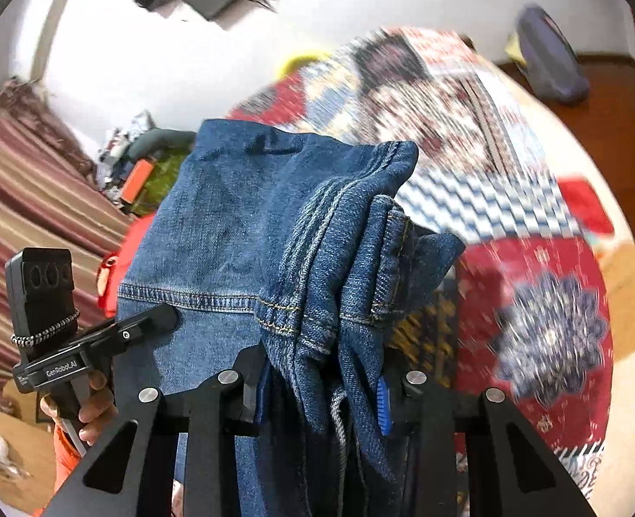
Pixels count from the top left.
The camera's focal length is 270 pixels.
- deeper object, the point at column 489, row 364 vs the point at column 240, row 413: The point at column 489, row 364.
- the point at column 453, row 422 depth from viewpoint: 53 mm.
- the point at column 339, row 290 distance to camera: 88 mm.
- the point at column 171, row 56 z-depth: 1029 mm.
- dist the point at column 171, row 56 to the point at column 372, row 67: 1359 mm.
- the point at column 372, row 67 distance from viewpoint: 427 mm.
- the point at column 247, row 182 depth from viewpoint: 165 mm.
